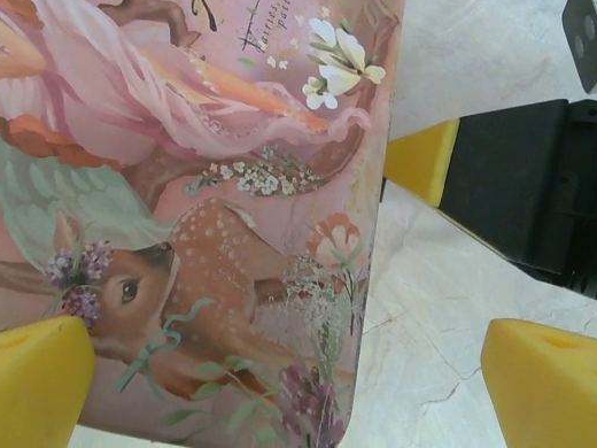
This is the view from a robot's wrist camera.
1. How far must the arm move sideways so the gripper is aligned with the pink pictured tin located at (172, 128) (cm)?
Left: 2.9 centimeters.
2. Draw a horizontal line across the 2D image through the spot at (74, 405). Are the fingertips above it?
Yes.
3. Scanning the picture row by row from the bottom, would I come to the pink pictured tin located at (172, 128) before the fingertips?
No.
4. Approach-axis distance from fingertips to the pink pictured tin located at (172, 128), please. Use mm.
46 millimeters.
